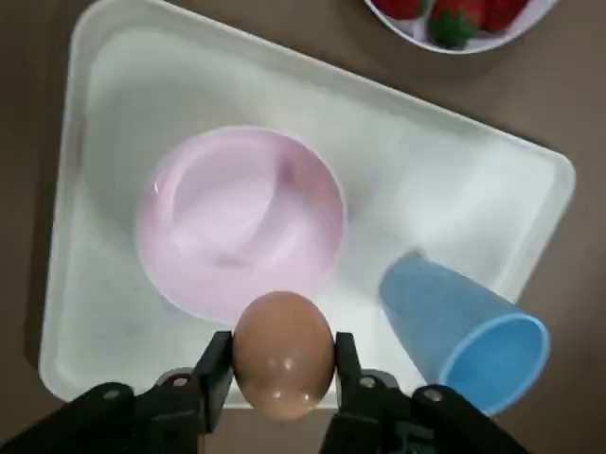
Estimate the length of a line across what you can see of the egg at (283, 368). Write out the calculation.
True size ~ 4.8 cm
Opposite edges: (283, 291), (283, 421)
Apparent size = 421 - 291 = 130 px
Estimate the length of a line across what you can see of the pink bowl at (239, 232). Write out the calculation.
True size ~ 11.7 cm
Opposite edges: (140, 258), (336, 183)
Apparent size = sqrt((336 - 140)**2 + (258 - 183)**2) = 210 px
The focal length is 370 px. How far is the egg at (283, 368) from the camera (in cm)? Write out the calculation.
Distance = focal length * true size / apparent size = 370 * 4.8 / 130 = 13.7 cm
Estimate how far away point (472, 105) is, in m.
0.275
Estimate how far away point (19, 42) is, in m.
0.185
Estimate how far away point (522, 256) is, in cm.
35.0
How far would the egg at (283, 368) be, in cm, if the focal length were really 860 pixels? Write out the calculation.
Distance = focal length * true size / apparent size = 860 * 4.8 / 130 = 31.8 cm
